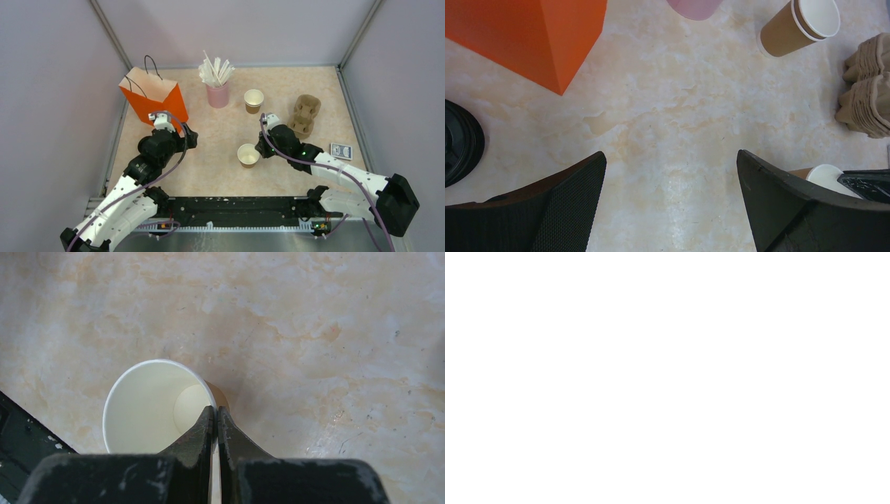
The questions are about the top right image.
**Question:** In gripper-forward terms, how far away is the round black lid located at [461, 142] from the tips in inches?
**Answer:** 1.6

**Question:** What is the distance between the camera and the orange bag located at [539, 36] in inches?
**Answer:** 6.4

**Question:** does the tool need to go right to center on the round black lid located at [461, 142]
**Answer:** no

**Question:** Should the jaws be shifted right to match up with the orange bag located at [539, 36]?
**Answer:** no

